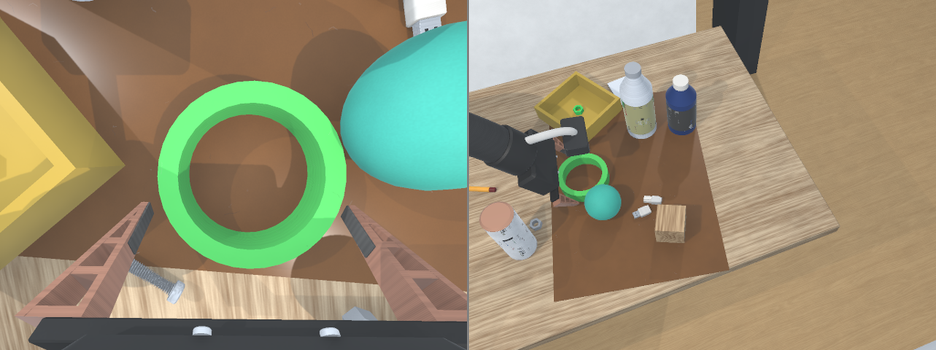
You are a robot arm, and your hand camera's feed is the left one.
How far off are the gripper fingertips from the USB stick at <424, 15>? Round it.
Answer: About 15 cm.
